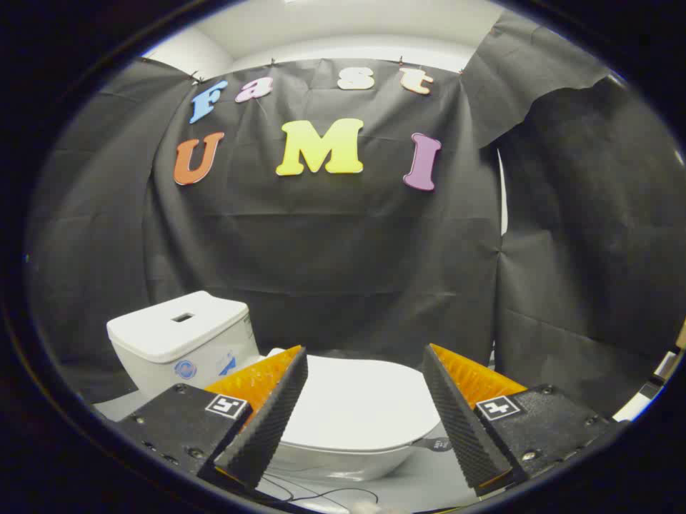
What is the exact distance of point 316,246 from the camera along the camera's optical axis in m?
1.049

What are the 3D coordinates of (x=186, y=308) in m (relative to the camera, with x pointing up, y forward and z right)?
(-0.140, 0.453, -0.388)

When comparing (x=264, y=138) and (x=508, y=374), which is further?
(x=264, y=138)

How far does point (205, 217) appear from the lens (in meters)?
1.049

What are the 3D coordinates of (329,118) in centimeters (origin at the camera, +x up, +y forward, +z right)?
(79.9, 95.5, -9.6)

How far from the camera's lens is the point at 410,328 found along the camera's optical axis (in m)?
1.081

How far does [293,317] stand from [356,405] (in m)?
0.746

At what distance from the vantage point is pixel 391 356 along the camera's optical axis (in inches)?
43.69

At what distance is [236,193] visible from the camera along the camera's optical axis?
3.361 ft

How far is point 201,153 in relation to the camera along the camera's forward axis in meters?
0.995

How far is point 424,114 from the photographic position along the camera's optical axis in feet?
3.000

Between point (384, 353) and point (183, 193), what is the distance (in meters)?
1.523

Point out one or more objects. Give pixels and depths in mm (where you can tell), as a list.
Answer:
- wall [336,250]: 1049 mm
- toilet lid [357,402]: 436 mm
- tank [183,340]

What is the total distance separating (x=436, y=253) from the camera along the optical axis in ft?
3.355

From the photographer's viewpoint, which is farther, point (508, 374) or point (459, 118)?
point (459, 118)

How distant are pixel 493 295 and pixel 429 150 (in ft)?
2.774

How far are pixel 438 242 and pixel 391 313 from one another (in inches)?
18.10
